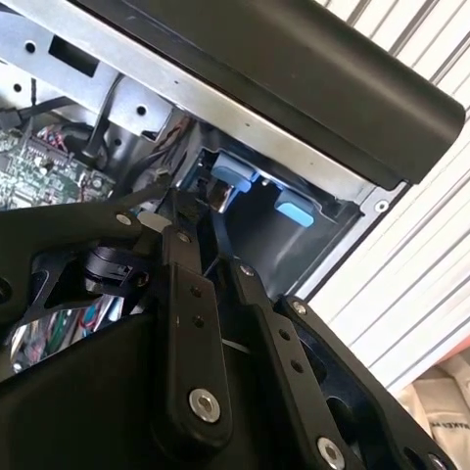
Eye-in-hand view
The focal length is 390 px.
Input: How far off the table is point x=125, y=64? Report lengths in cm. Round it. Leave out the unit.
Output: 16
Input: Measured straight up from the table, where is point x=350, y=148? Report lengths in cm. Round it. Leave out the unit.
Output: 16
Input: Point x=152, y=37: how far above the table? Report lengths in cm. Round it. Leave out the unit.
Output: 16
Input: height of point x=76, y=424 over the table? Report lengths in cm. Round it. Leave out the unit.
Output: 26
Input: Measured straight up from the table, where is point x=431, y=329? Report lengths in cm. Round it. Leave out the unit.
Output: 0
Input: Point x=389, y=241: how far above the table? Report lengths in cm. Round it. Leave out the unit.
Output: 0
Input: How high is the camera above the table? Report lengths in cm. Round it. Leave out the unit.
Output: 30
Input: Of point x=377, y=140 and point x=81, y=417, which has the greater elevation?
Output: point x=81, y=417
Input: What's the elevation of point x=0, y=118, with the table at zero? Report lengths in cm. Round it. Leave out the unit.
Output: 4
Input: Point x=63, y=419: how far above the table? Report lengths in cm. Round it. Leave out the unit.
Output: 26
